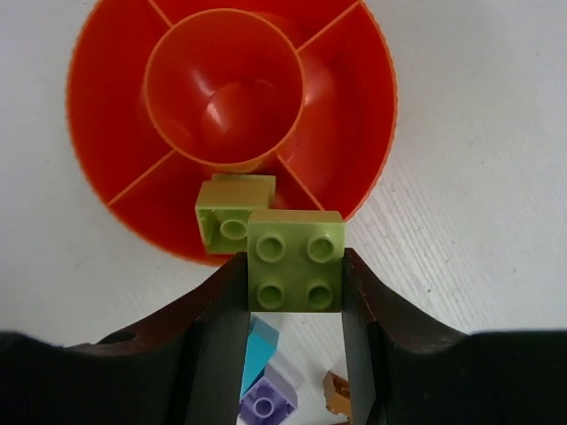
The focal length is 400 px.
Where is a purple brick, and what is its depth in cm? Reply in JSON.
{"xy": [269, 402], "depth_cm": 25.9}
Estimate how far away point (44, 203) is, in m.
0.267
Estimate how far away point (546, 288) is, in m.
0.286
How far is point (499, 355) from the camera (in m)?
0.033
